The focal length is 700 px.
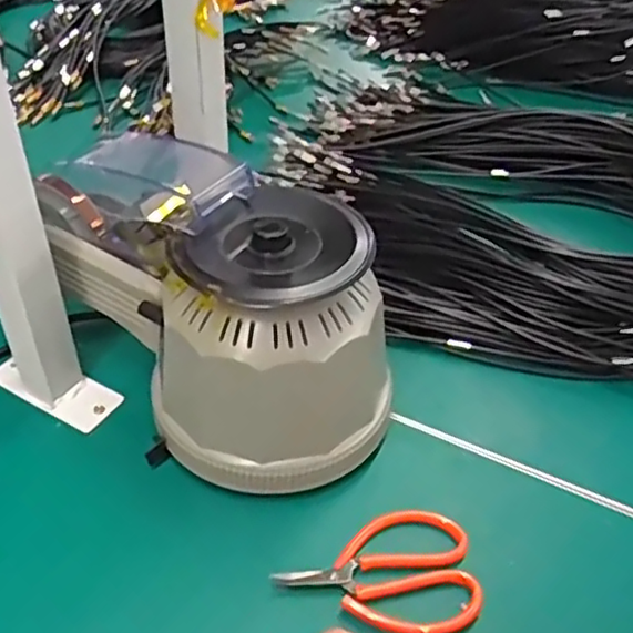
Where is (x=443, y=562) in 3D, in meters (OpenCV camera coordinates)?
(0.075, 0.144, 0.408)

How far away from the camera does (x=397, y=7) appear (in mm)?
1079

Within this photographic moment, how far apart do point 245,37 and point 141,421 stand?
2.211 feet

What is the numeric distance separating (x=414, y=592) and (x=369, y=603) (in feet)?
0.09

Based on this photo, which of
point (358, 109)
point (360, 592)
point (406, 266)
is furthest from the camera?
point (358, 109)

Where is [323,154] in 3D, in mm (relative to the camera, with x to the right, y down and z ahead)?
(7, -169, 734)

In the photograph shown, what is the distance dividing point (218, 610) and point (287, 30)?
0.84 m

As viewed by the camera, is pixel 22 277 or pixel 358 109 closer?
pixel 22 277

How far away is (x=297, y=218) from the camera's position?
43.2cm

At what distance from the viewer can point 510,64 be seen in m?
1.00

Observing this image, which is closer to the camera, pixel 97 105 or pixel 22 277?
pixel 22 277

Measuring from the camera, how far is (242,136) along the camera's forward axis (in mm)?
828

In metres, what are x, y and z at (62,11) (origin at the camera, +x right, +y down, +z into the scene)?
(-0.376, -0.452, 1.037)

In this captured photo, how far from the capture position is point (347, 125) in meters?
0.79

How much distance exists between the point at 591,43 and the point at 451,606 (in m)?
0.78

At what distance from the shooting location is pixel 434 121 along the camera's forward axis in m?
0.79

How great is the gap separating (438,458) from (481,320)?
0.426 feet

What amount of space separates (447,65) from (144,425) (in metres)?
0.72

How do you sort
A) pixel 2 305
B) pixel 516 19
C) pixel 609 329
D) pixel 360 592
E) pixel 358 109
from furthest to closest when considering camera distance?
pixel 516 19 → pixel 358 109 → pixel 609 329 → pixel 2 305 → pixel 360 592

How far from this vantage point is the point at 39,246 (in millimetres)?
417

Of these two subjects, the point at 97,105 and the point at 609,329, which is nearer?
the point at 609,329

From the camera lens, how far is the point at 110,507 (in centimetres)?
43.8

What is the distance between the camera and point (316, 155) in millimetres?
732
